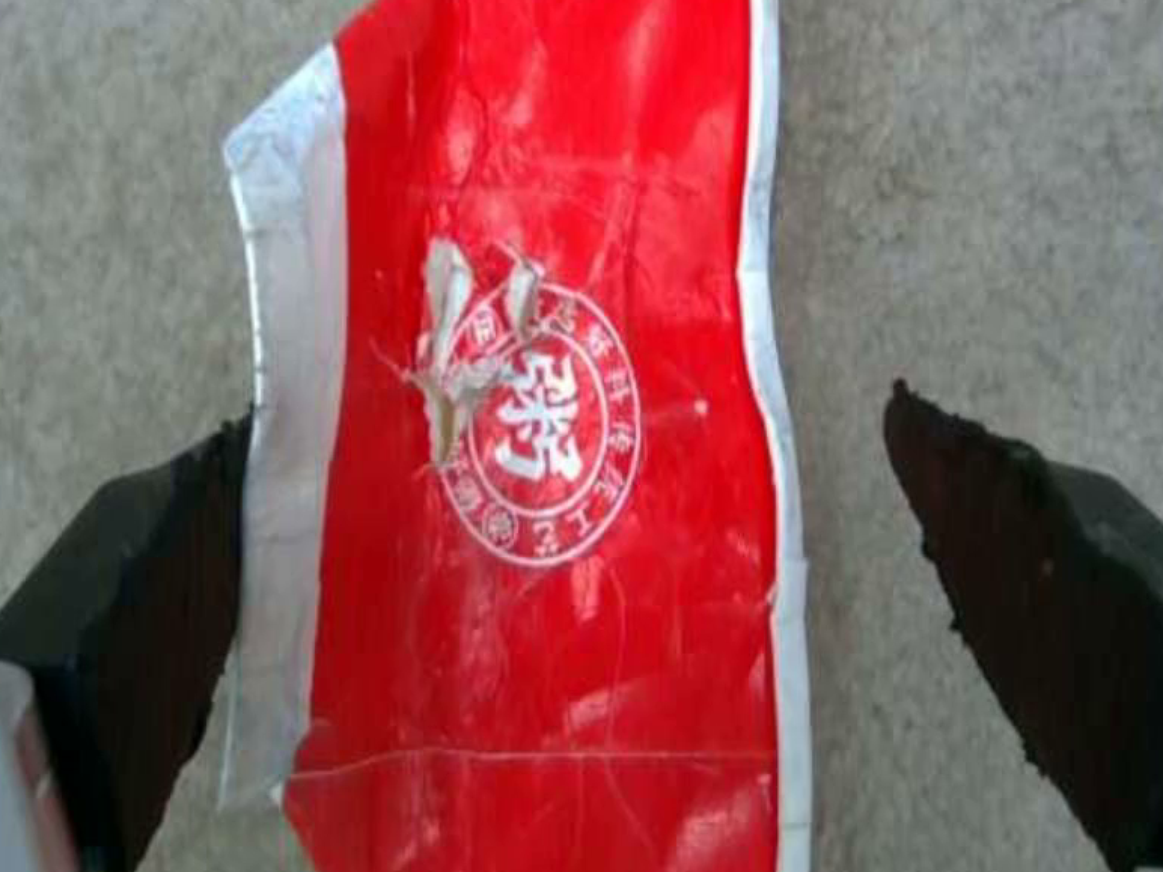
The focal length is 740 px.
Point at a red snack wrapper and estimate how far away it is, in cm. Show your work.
Position in the image: (525, 675)
Endpoints: (256, 391), (782, 391)
Size in pixels = 782 - 256 = 526 px
Real size: about 8.8 cm
Depth = focal length * real size / size in pixels = 740 * 8.8 / 526 = 12.4 cm
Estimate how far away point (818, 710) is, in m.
0.14
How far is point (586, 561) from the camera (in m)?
0.12
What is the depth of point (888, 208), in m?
0.14
